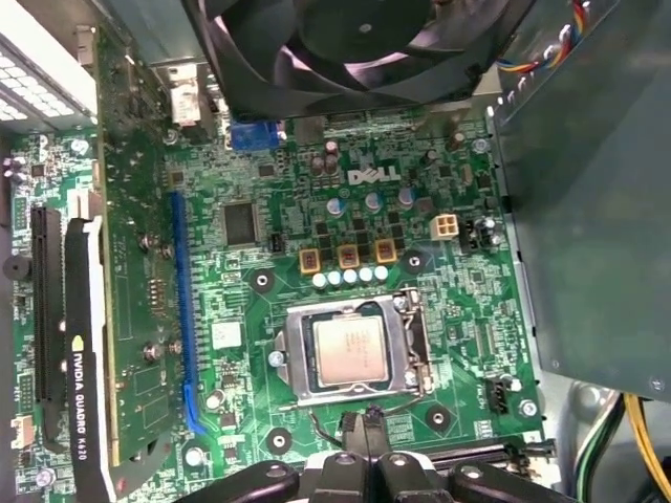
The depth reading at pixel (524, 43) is 180 millimeters.
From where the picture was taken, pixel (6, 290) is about 195 millimeters away.
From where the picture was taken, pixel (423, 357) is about 198 millimeters away.
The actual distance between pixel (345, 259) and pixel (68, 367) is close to 117 millimeters.
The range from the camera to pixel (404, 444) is 193 millimeters.
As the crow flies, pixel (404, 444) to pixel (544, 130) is 157 millimeters.
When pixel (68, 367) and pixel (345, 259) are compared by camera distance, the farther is pixel (345, 259).
